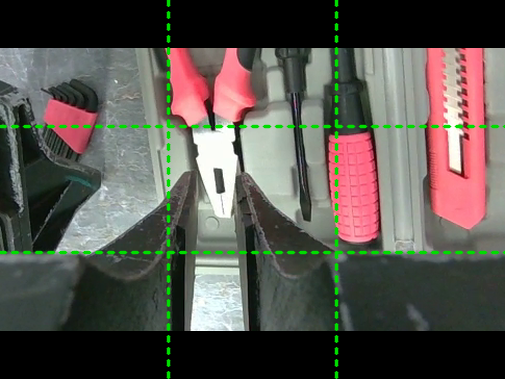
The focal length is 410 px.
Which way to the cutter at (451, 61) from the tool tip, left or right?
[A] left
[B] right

[B]

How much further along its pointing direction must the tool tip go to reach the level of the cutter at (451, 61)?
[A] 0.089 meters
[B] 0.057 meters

[B]

